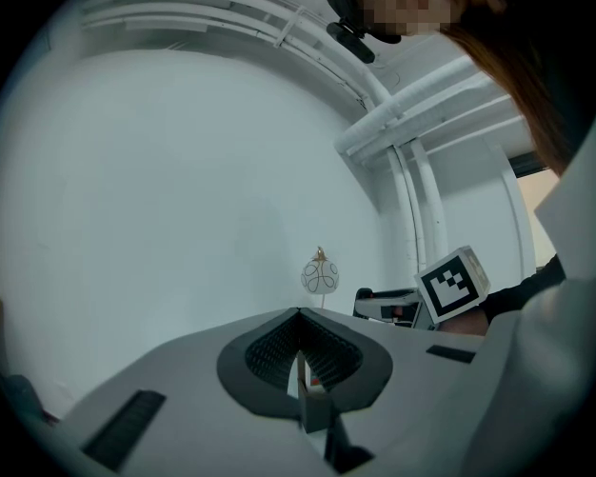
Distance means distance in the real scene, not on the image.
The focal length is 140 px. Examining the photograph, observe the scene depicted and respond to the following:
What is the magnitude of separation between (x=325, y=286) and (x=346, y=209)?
0.65 metres

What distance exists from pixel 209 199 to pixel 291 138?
0.62 m

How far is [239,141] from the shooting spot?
1.949ft

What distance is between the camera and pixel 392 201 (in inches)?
44.88

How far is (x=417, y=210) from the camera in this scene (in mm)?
752

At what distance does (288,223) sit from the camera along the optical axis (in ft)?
2.21

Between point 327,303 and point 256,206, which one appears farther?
point 327,303

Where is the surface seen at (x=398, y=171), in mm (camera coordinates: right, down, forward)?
(724, -483, 861)

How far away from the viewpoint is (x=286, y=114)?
78.9 centimetres

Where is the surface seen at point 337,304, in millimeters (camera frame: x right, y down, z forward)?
(225, 375, 762)

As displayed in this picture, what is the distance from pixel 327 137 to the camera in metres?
0.98

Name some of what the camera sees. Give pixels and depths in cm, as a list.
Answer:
- lamp (320, 275): 43.4 cm

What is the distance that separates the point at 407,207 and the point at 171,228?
1.24m

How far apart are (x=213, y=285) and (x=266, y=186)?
1.565ft

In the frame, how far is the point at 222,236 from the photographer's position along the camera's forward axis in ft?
1.67

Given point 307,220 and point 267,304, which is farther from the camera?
point 307,220

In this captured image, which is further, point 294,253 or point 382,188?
point 382,188

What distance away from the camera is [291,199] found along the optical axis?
70.5 centimetres
